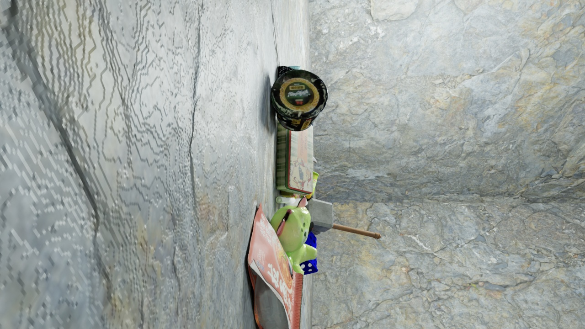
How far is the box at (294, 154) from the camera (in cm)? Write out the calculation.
Endpoints: (296, 131), (295, 194)
Real size ≈ 17.0 cm
Apparent size = sqrt((296 - 295)^2 + (194 - 131)^2) = 63 px
Focal length ≈ 420 px
Distance = focal length * real size / apparent size = 420 * 17.0 / 63 = 113.3 cm
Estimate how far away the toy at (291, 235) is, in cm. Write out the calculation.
Endpoints: (287, 205), (302, 274)
Real size ≈ 16.6 cm
Apparent size = sqrt((302 - 287)^2 + (274 - 205)^2) = 71 px
Distance = focal length * real size / apparent size = 420 * 16.6 / 71 = 98.2 cm
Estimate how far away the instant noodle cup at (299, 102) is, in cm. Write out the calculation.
Endpoints: (299, 69), (299, 131)
Real size ≈ 15.6 cm
Apparent size = 131 - 69 = 62 px
Distance = focal length * real size / apparent size = 420 * 15.6 / 62 = 105.7 cm
